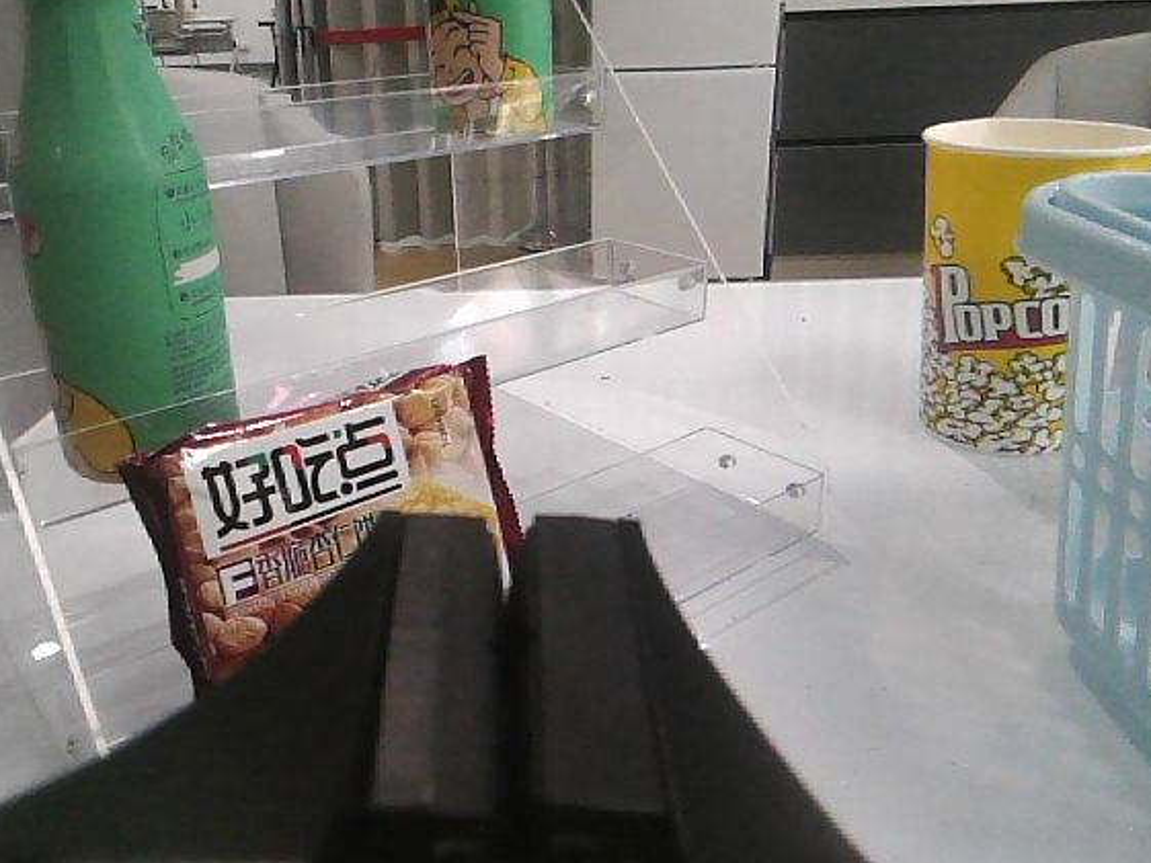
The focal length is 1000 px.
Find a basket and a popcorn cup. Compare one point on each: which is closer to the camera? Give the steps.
Basket: pixel (1094, 228), depth ≈ 32.4 cm
Popcorn cup: pixel (994, 306), depth ≈ 55.0 cm
Compare the depths: 32.4 < 55.0
Answer: basket
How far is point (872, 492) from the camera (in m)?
0.55
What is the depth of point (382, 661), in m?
0.09
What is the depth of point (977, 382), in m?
0.57
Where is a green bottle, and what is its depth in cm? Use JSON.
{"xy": [109, 179], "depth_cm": 33.3}
